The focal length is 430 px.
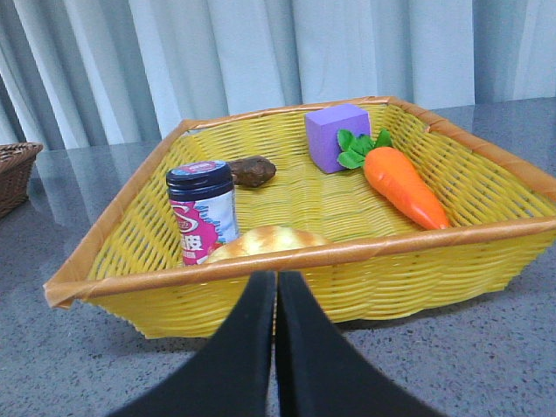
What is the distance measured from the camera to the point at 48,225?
0.467 metres

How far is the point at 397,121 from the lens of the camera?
475 mm

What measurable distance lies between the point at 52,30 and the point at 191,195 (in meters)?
0.534

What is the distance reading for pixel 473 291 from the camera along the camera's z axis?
0.790 ft

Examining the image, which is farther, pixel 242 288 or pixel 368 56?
pixel 368 56

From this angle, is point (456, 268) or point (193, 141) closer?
point (456, 268)

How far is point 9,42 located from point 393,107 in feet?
1.893

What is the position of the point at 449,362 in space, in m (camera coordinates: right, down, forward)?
(0.090, 0.081, 0.228)

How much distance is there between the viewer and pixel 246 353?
0.246 feet

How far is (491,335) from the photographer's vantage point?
0.240 metres

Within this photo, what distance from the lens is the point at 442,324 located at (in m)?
0.252

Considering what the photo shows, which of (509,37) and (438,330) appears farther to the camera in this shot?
(509,37)

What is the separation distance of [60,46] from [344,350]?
0.734 meters

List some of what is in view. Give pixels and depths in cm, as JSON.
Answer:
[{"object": "yellow basket", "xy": [453, 234], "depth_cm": 20.4}, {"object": "jar", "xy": [203, 211], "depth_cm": 28.6}, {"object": "bread roll", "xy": [265, 239], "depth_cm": 27.6}]

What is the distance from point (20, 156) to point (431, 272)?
465mm

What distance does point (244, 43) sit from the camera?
62.7 cm

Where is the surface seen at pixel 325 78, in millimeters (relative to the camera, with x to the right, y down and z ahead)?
(71, -194, 635)

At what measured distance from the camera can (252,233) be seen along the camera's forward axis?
28.4 centimetres
